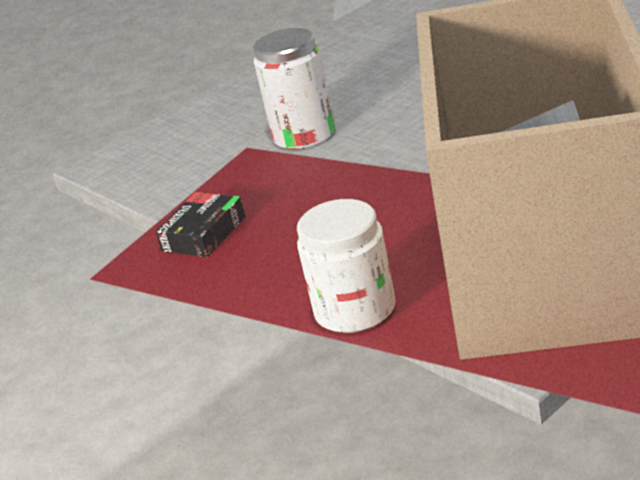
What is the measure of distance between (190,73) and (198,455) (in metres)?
1.861

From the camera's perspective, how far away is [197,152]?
59.63 inches

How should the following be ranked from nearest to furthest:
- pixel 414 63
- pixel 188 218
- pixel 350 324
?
pixel 350 324 < pixel 188 218 < pixel 414 63

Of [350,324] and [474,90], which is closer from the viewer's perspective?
[350,324]

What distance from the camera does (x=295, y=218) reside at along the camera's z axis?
131.9 cm

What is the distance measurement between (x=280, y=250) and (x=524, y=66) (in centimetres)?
33.0

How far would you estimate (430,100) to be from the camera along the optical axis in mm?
1010

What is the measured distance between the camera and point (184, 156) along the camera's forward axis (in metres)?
1.512

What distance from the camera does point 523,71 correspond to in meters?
1.203

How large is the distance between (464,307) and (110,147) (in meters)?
0.725

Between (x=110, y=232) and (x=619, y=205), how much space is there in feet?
7.100

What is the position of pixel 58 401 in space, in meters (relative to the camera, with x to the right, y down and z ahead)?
(-0.549, 0.339, 2.402)

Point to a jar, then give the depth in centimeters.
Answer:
(345,265), 106.6 centimeters

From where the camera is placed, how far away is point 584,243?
38.41 inches

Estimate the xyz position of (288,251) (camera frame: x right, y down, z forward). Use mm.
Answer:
(-35, 13, 1262)

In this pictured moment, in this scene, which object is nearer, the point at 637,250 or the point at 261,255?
the point at 637,250

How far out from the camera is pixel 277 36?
1.437 m

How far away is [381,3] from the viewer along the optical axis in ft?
6.030
